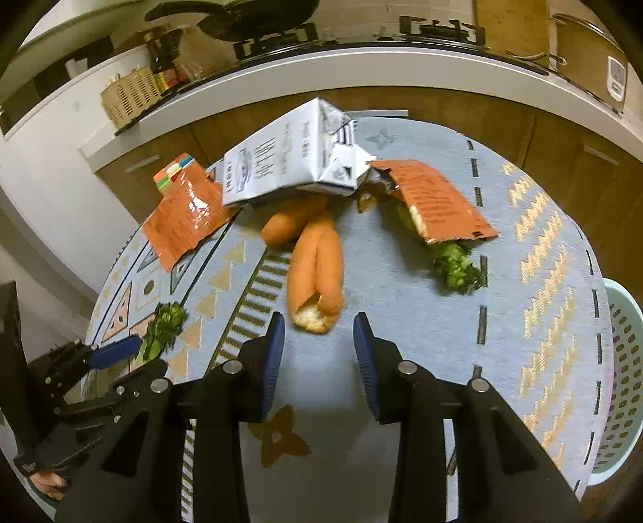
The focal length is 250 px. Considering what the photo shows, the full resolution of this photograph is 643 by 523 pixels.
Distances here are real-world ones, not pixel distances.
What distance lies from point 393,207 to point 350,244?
0.170 feet

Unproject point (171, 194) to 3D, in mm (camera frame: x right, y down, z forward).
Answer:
(-160, -72, 226)

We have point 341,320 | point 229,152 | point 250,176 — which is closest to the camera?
point 341,320

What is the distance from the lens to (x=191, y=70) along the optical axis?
54.9cm

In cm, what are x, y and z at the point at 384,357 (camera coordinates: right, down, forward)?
(2.3, 3.5, 8.3)

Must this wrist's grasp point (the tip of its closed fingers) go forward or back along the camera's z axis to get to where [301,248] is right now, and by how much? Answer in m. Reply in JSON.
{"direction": "forward", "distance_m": 0.031}

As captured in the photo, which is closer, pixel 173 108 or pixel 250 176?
pixel 250 176

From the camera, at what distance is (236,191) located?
0.199 m

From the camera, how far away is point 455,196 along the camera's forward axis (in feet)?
0.534

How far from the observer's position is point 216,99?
300 millimetres

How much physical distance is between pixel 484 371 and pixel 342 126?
17.4cm

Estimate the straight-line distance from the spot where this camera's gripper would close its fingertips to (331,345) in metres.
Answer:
0.024

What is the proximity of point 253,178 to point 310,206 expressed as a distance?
4.9cm

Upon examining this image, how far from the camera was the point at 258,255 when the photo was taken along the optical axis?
20.5 cm

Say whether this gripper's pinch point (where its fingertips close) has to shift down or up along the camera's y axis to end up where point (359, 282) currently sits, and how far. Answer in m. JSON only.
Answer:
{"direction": "up", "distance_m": 0.022}

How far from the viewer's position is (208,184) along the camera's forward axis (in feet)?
0.781

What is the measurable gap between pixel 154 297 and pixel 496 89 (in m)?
0.490

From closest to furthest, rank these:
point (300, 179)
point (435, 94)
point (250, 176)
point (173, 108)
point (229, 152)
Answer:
1. point (300, 179)
2. point (250, 176)
3. point (229, 152)
4. point (435, 94)
5. point (173, 108)

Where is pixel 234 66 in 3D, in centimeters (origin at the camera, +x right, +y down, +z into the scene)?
(-18.8, -42.8, 39.5)

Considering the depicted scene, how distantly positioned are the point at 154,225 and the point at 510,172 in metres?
0.385

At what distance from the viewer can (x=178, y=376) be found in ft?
0.507

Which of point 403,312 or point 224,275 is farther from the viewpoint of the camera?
point 224,275

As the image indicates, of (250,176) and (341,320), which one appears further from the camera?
(250,176)

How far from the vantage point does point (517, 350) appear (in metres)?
0.111

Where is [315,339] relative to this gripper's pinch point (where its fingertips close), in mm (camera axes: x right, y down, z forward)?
(-4, 13, 23)

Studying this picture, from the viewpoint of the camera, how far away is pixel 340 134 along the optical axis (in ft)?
0.464

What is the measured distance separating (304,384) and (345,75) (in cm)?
34.2
